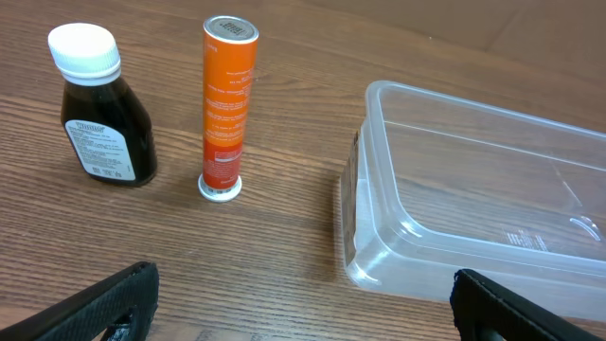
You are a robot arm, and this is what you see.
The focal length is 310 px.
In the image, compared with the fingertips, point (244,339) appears lower.
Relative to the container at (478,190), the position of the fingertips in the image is lower.
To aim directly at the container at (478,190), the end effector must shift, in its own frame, down.
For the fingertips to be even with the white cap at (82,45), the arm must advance 10 cm.
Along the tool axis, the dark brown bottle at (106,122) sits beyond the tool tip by 11 cm.
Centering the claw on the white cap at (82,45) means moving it 11 cm left and 6 cm up.
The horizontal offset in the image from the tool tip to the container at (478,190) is 19 cm right.
